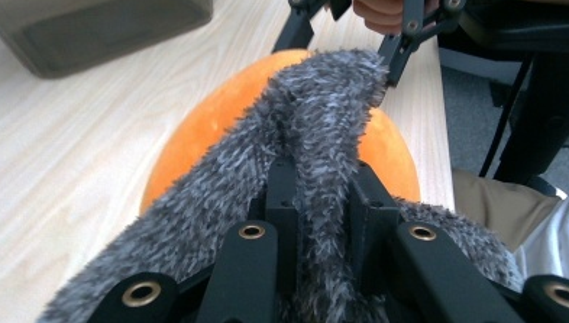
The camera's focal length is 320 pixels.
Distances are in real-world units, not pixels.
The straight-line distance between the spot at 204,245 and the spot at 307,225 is 1.1 inches.
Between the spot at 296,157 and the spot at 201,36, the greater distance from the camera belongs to the spot at 201,36.
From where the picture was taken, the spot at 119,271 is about 3.2 inches away.
